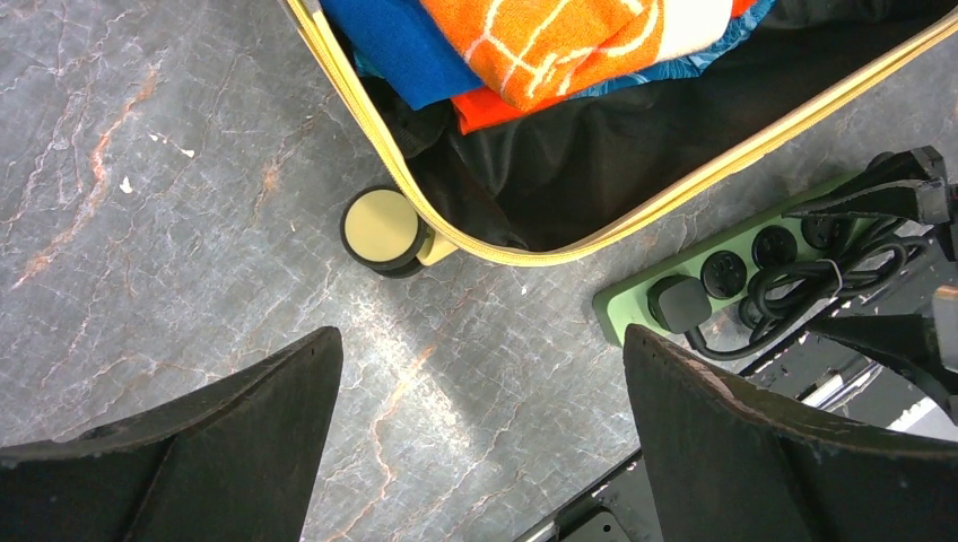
Should the gripper head left in the camera's view if it wants to get sideways closer to the caster wheel seen at column 384, row 230?
=> Yes.
In a horizontally mirrored copy of this shot, the caster wheel seen at column 384, row 230 sits on which side of the green power strip seen at column 620, row 304, right or left?
=> Right.
